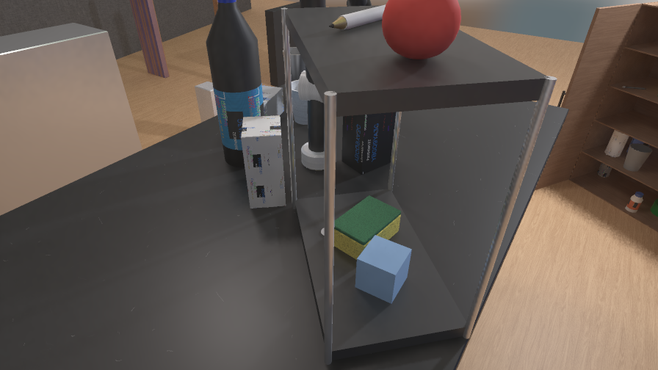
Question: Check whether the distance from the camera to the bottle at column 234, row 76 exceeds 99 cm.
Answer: no

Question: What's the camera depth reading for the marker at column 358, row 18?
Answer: 42 cm

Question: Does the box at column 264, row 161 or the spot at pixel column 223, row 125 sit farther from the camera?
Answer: the spot at pixel column 223, row 125

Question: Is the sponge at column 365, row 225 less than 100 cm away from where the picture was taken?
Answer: yes

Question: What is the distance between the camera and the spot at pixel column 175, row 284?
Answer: 54 cm

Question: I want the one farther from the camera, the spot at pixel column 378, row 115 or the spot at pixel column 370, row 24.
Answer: the spot at pixel column 378, row 115

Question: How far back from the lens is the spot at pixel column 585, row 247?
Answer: 166 cm

